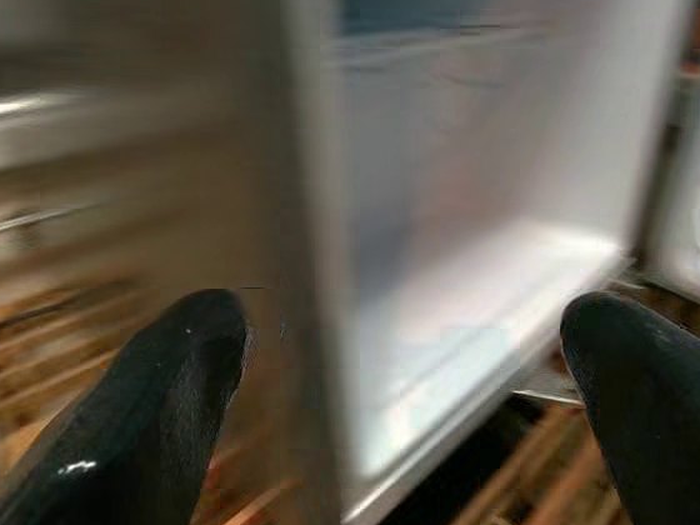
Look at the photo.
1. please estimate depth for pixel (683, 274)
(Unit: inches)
13.4 in.
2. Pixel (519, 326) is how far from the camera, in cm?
35.9 cm.
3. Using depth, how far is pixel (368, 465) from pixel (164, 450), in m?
0.220 m.
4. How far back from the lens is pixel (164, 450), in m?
0.066 m.
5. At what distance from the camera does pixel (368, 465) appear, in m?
0.267 m.
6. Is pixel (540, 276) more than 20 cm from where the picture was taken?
Yes.
